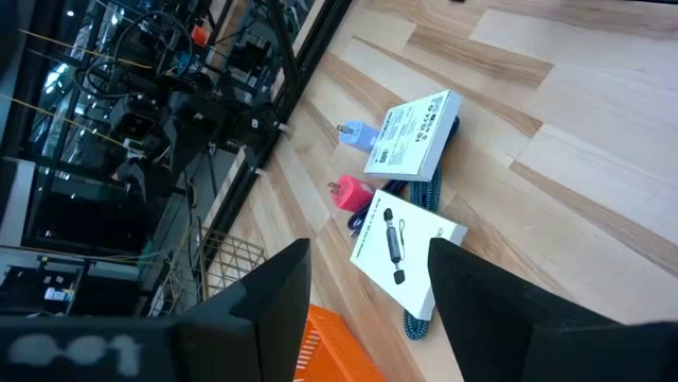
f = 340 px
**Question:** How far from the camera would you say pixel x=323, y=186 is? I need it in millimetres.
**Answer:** ~506 millimetres

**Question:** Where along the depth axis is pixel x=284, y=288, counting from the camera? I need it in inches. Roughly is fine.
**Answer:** ~3 inches

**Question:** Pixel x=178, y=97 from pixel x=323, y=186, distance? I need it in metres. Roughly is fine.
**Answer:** ~0.23 metres

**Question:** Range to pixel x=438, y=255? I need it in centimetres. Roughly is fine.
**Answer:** ~10 centimetres

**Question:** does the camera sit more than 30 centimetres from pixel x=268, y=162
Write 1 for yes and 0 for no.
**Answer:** 1

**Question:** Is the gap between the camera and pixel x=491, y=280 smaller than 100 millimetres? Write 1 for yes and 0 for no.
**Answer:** 1

